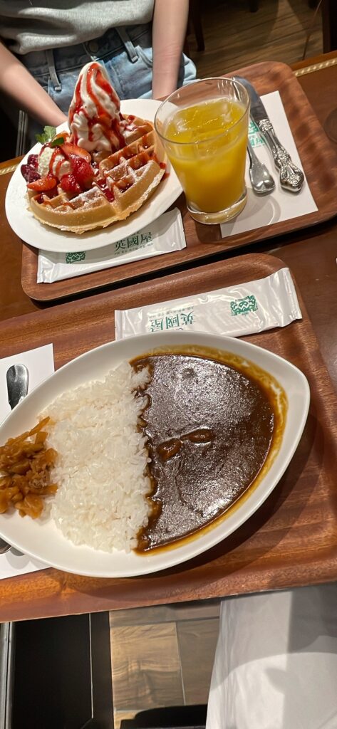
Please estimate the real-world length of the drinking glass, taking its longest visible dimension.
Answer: 6.0 inches
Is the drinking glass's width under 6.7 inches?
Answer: Yes
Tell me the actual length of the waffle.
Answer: 6.5 inches
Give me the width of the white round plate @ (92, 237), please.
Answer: 8.0 inches
